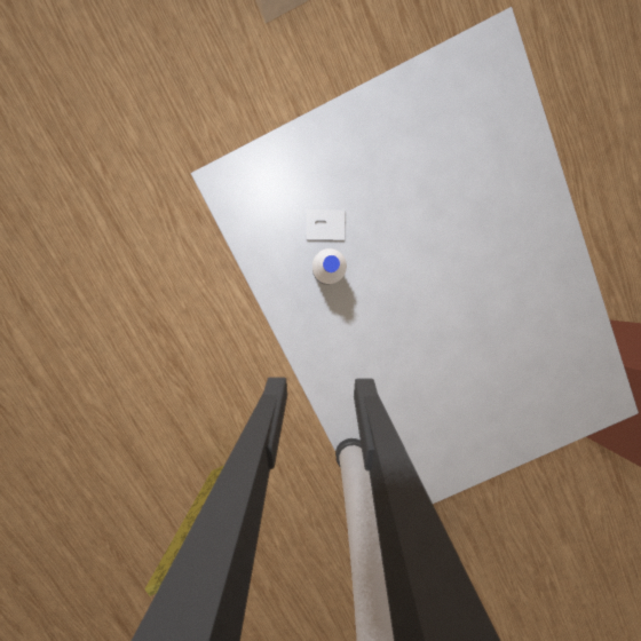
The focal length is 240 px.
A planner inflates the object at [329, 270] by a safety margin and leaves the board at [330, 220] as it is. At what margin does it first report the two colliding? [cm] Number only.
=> 4.0
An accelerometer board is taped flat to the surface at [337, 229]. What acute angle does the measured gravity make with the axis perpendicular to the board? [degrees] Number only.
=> 0
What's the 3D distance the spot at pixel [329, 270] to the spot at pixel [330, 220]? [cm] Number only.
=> 22.1
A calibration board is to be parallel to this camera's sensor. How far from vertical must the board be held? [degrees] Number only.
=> 82
